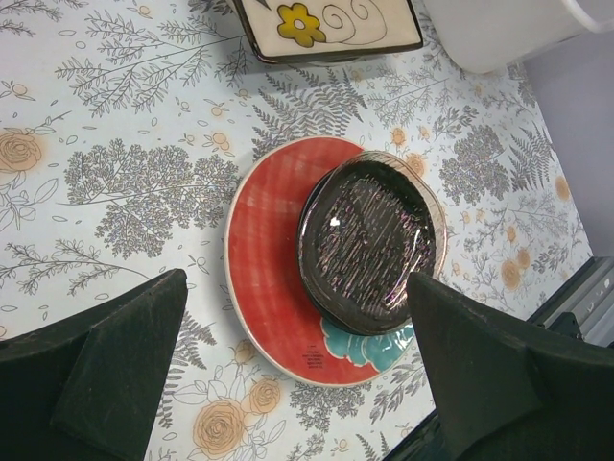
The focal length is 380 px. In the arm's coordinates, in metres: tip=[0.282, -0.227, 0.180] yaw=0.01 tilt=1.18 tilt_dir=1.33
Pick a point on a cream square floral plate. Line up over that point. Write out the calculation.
Cream square floral plate: at (286, 33)
Going straight down, the gripper lands at: (188, 300)
Gap right in the image ≈ 0.050 m
Gap up in the image ≈ 0.223 m
Image right, in the arm's axes = (cos(yaw), sin(yaw)) = (cos(0.01), sin(0.01)) = (1.000, 0.010)
Image up, in the arm's axes = (-sin(yaw), cos(yaw)) = (-0.010, 1.000)
Move = gap right × image right + gap up × image up = 0.050 × (1.000, 0.010) + 0.223 × (-0.010, 1.000) = (0.048, 0.224) m
Target = tip + move = (0.282, -0.227) + (0.048, 0.224) = (0.330, -0.003) m
Distance to move = √(0.048² + 0.224²) = 0.229 m
Lined up before moving (within 0.02 m)? 0.229 ≥ 0.02, so no
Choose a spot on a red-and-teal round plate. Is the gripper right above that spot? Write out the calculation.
Red-and-teal round plate: at (318, 354)
Going straight down, the gripper lands at: (188, 300)
Gap right in the image ≈ 0.105 m
Gap up in the image ≈ -0.041 m
Image right, in the arm's axes = (cos(yaw), sin(yaw)) = (cos(0.01), sin(0.01)) = (1.000, 0.010)
Image up, in the arm's axes = (-sin(yaw), cos(yaw)) = (-0.010, 1.000)
Move = gap right × image right + gap up × image up = 0.105 × (1.000, 0.010) + (-0.041) × (-0.010, 1.000) = (0.105, -0.040) m
Target = tip + move = (0.282, -0.227) + (0.105, -0.040) = (0.387, -0.267) m
Distance to move = √(0.105² + (-0.040)²) = 0.112 m
Lined up (within 0.02 m)? 0.112 ≥ 0.02, so no
